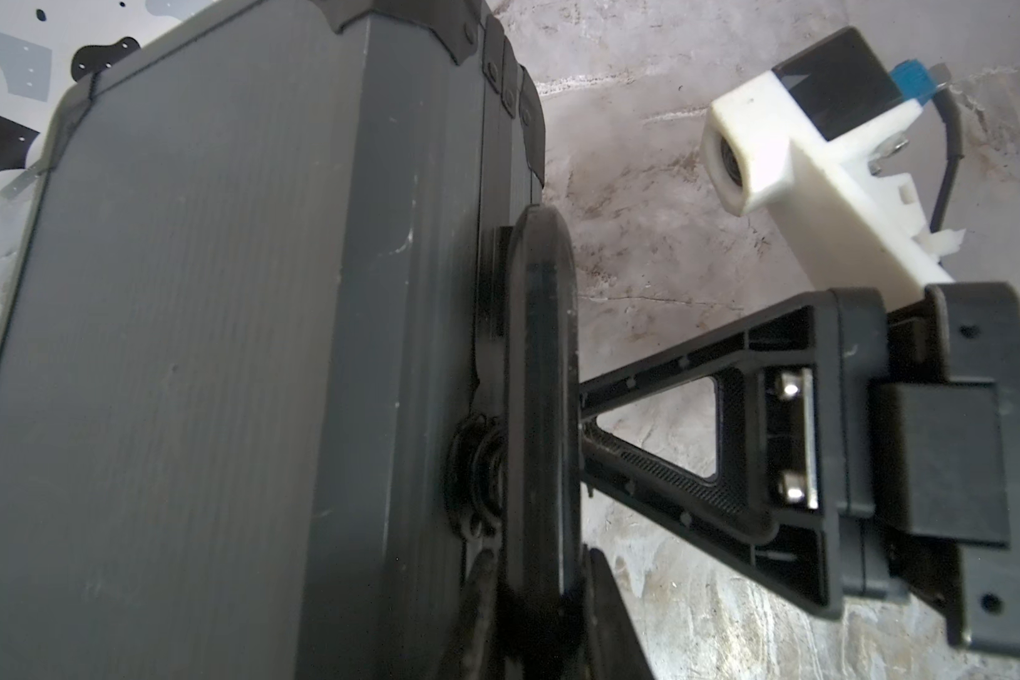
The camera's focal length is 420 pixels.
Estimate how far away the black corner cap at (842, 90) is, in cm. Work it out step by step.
True size ≈ 2.7 cm
Edge pixels: (813, 46), (864, 122)
Apparent size = √((864 - 813)² + (122 - 46)²) = 92 px
Distance from the camera = focal length × true size / apparent size = 420 × 2.7 / 92 = 12.3 cm
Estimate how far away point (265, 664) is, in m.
0.08
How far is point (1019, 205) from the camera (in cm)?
26.0
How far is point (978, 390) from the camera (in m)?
0.08
